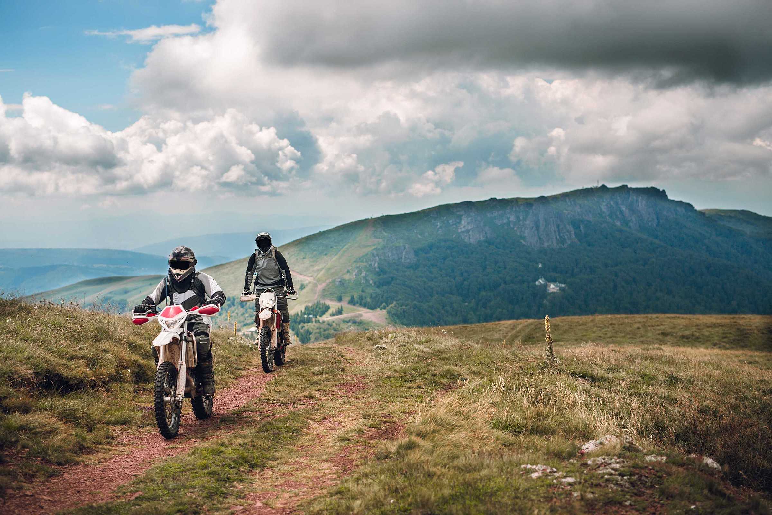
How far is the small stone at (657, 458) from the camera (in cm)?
506.2
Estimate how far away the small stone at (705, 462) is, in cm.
516.0
